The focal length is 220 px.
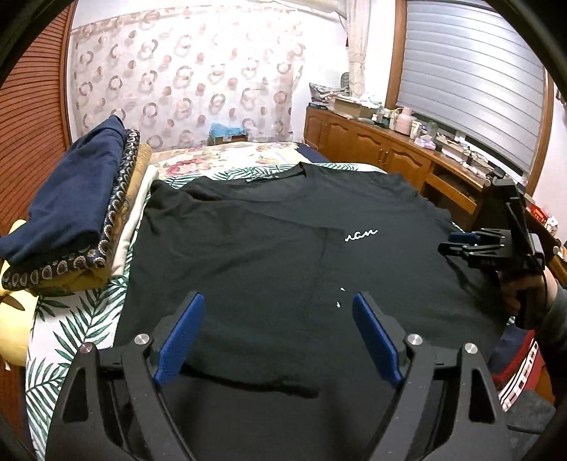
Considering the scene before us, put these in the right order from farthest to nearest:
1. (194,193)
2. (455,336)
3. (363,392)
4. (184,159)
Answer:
(184,159), (194,193), (455,336), (363,392)

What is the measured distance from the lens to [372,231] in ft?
0.881

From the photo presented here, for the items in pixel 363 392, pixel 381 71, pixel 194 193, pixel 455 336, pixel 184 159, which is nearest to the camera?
pixel 363 392

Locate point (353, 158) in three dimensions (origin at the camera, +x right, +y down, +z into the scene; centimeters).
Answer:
(60.7, -65.8, 163.1)

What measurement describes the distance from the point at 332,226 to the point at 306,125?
7.198ft

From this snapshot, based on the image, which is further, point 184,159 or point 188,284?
point 184,159

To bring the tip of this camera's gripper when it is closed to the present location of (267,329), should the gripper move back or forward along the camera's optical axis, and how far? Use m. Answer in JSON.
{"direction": "forward", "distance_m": 0.027}

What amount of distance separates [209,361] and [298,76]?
2.300m

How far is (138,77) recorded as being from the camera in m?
1.160

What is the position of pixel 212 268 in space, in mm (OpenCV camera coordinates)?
(-61, 27, 196)

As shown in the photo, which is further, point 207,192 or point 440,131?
point 440,131

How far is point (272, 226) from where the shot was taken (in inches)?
10.01

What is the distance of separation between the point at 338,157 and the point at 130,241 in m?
1.864

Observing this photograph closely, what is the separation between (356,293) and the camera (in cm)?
19.3

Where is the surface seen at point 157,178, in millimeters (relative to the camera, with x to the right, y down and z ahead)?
(-222, -112, 348)

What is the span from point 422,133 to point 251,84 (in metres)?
1.516

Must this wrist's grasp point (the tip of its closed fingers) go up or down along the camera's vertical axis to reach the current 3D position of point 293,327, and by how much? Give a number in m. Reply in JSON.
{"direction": "down", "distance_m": 0.034}

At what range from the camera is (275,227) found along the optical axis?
25.4 centimetres

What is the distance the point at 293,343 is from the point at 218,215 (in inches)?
6.87

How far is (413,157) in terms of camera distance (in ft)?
3.728

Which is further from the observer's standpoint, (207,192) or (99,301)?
(207,192)

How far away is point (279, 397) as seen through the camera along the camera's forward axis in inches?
4.63

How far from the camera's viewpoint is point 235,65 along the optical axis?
57.29 inches

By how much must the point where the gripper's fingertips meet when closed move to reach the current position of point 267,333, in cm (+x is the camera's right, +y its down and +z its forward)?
(-0.8, 3.6, 2.3)

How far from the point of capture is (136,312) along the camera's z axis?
0.147m

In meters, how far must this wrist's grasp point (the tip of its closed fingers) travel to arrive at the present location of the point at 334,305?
0.074

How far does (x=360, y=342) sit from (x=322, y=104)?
2171mm
